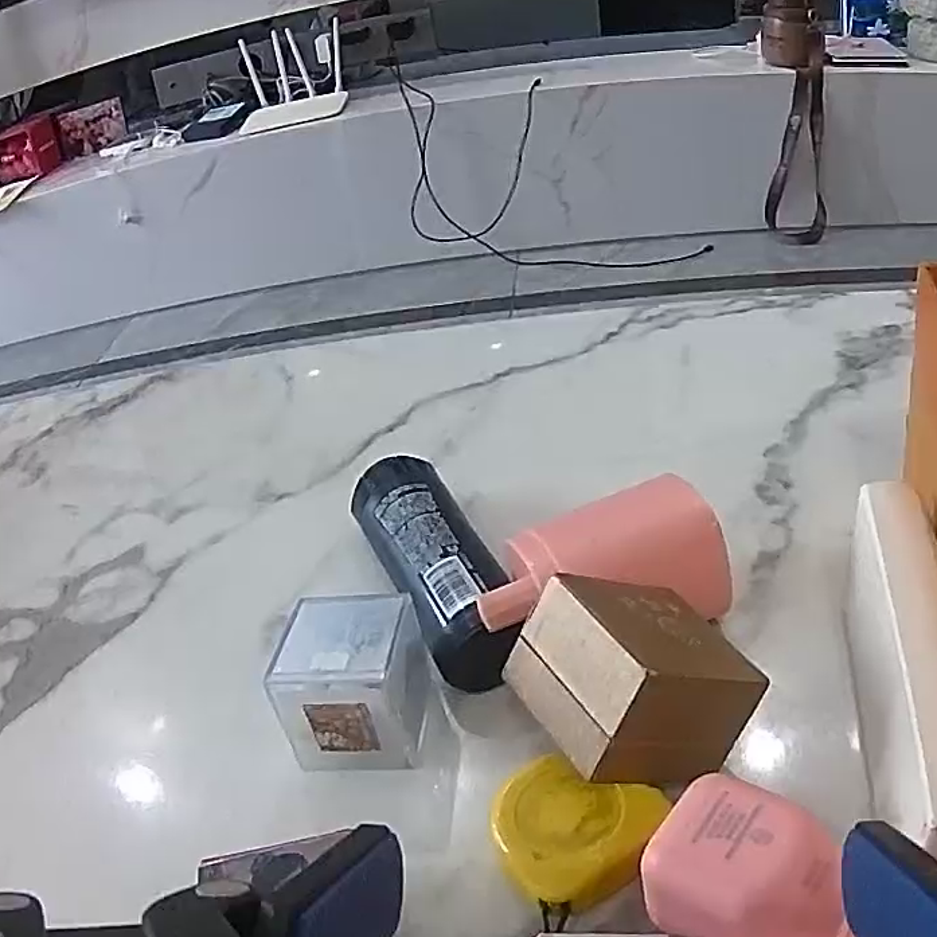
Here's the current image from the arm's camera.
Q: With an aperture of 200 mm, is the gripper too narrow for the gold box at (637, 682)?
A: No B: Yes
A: A
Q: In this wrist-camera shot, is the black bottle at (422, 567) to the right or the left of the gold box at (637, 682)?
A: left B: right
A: A
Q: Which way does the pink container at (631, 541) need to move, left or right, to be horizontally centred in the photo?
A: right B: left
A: B
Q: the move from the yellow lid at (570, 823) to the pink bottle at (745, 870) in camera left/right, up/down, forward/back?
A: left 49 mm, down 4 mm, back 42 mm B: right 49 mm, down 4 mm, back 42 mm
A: B
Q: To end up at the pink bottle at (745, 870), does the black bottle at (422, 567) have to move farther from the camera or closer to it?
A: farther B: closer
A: B
